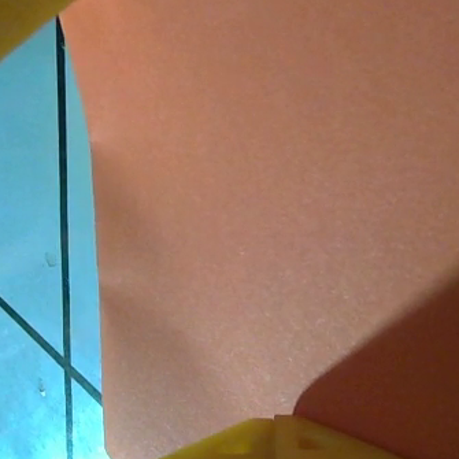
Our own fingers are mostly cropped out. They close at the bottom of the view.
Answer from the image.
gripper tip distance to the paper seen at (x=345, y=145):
5.3 cm
